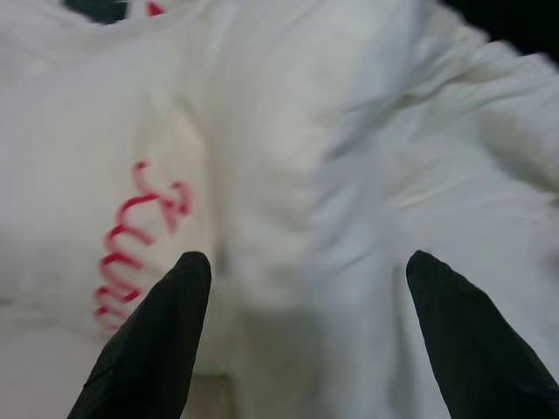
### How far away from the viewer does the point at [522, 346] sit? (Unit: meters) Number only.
0.069

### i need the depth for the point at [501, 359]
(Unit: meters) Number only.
0.066

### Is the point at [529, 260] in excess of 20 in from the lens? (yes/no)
No.

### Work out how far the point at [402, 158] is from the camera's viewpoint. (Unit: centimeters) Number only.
24.3

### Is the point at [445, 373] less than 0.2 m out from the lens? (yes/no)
Yes.

